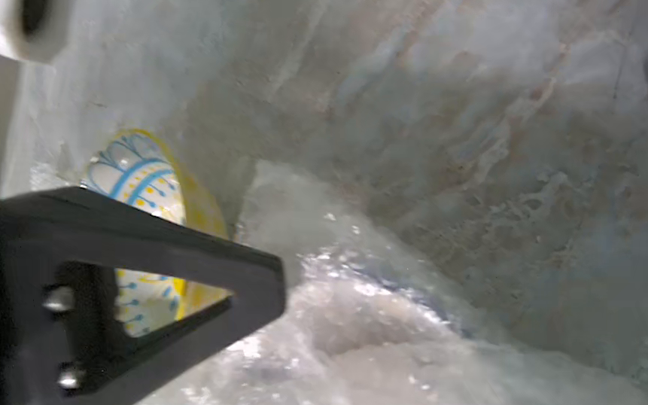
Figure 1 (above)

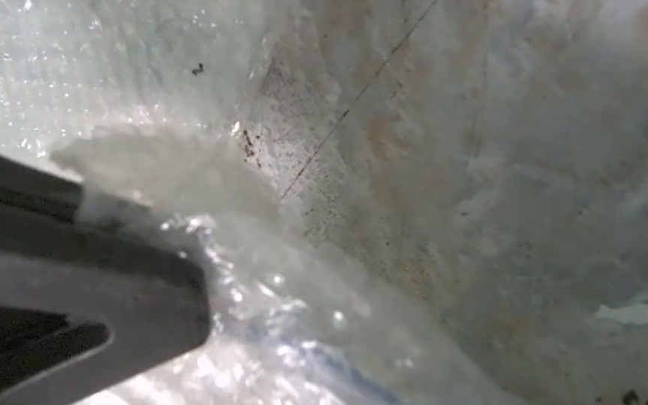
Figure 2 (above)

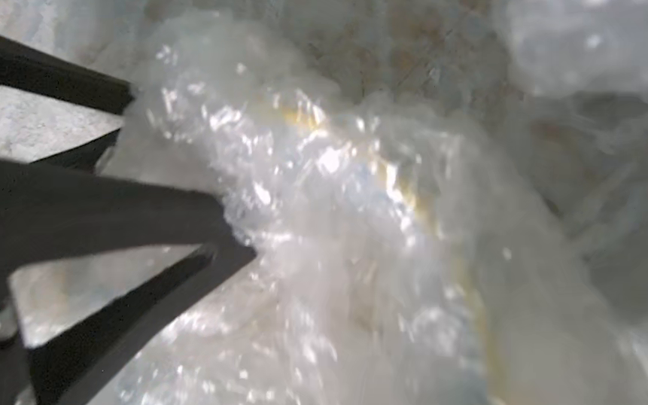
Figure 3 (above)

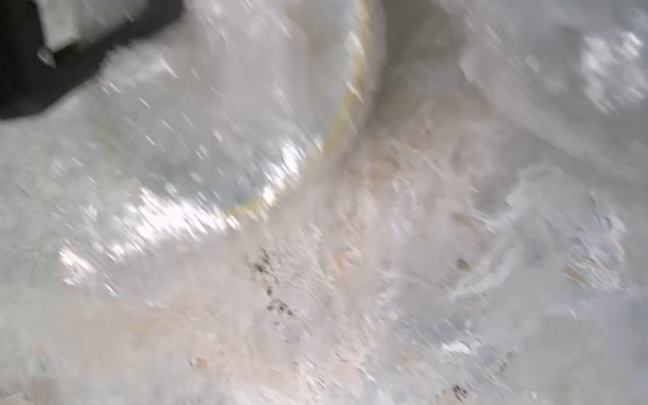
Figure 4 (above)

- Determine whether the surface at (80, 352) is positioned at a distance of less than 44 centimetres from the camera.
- yes
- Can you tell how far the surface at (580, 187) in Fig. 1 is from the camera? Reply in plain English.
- I'd estimate 17.6 centimetres.
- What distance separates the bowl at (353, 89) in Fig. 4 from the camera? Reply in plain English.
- It's 18.0 centimetres away.
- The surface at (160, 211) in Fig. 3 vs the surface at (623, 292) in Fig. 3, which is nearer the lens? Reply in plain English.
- The surface at (160, 211) in Fig. 3.
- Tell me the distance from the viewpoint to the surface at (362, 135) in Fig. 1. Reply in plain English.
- Roughly 22.7 centimetres from the viewpoint.
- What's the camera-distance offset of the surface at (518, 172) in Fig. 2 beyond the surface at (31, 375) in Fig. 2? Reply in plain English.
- It's 4.2 centimetres farther away.
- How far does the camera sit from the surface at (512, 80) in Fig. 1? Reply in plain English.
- Somewhere near 19.5 centimetres.
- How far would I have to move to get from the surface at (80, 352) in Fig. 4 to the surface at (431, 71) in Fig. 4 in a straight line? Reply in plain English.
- It comes to 27.2 centimetres.
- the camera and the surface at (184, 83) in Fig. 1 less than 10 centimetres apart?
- no
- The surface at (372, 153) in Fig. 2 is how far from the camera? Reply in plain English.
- The depth is 12.9 centimetres.
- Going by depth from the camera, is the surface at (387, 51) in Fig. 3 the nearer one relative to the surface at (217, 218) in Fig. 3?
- no
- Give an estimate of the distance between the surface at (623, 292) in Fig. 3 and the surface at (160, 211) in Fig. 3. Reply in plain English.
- The distance is about 10.9 centimetres.
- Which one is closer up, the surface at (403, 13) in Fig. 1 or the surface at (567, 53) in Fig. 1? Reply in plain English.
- That would be the surface at (567, 53) in Fig. 1.
